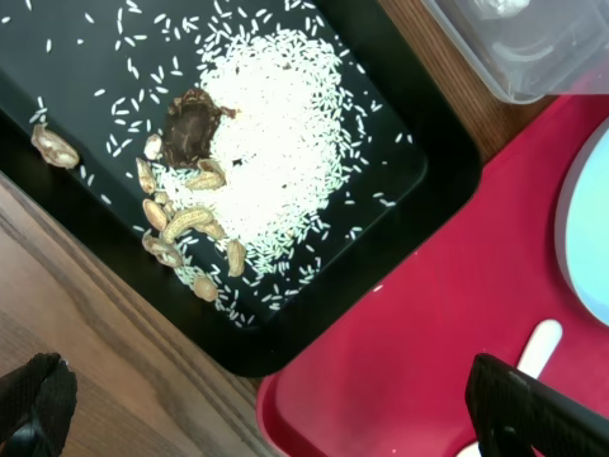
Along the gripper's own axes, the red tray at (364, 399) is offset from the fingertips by 6.9 cm to the right, 17.0 cm down and 14.4 cm forward.
